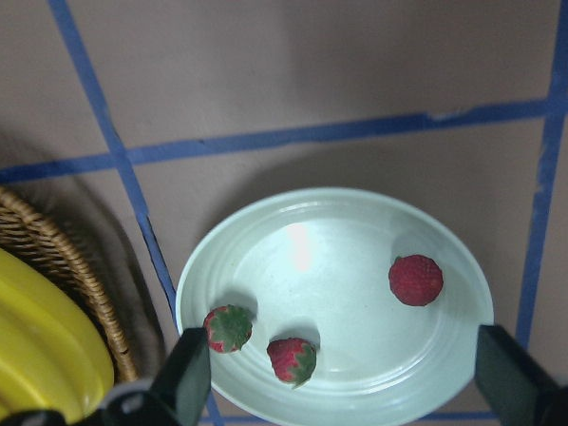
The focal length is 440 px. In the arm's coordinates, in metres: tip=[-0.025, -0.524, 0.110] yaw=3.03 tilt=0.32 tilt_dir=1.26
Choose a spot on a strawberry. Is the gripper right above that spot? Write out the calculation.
Strawberry: pixel (414, 276)
Spot straight below the gripper: (344, 208)
Error right in the picture ≈ 0.040 m
Error up in the picture ≈ -0.037 m
Picture right, in the arm's axes = (cos(yaw), sin(yaw)) = (cos(3.03), sin(3.03)) = (-0.994, 0.111)
Picture up, in the arm's axes = (-sin(yaw), cos(yaw)) = (-0.111, -0.994)
Move = error right × picture right + error up × picture up = 0.040 × (-0.994, 0.111) + (-0.037) × (-0.111, -0.994) = (-0.036, 0.041) m
New position = tip + move = (-0.025, -0.524) + (-0.036, 0.041) = (-0.061, -0.483) m
Distance to move = √((-0.036)² + 0.041²) = 0.055 m
Lined up (within 0.02 m)? 0.055 ≥ 0.02, so no
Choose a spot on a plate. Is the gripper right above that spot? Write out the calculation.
Plate: pixel (305, 257)
Spot straight below the gripper: (344, 208)
Error right in the picture ≈ -0.024 m
Error up in the picture ≈ -0.039 m
Picture right, in the arm's axes = (cos(yaw), sin(yaw)) = (cos(3.03), sin(3.03)) = (-0.994, 0.111)
Picture up, in the arm's axes = (-sin(yaw), cos(yaw)) = (-0.111, -0.994)
Move = error right × picture right + error up × picture up = -0.024 × (-0.994, 0.111) + (-0.039) × (-0.111, -0.994) = (0.028, 0.036) m
New position = tip + move = (-0.025, -0.524) + (0.028, 0.036) = (0.003, -0.488) m
Distance to move = √(0.028² + 0.036²) = 0.046 m
Lined up (within 0.02 m)? 0.046 ≥ 0.02, so no
